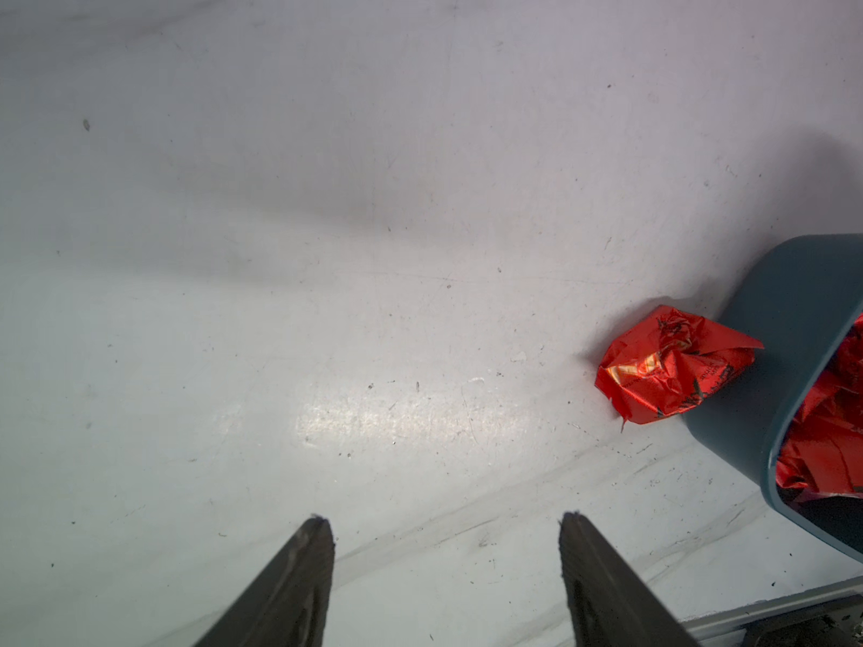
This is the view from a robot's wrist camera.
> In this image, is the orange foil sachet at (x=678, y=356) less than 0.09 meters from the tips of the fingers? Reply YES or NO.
NO
